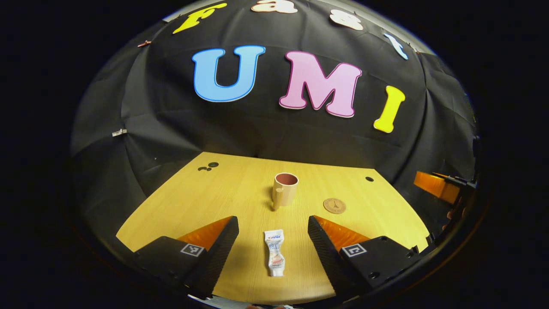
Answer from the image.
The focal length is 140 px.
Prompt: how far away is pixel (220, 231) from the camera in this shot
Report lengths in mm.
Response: 105 mm.

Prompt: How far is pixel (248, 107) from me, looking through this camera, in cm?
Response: 57.3 cm.

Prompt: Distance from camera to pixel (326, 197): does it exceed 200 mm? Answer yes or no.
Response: Yes.

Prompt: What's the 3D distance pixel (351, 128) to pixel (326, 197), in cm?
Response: 40.4 cm.

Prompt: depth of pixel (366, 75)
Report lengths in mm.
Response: 423 mm.

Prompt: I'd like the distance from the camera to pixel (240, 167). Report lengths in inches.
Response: 25.5 in.

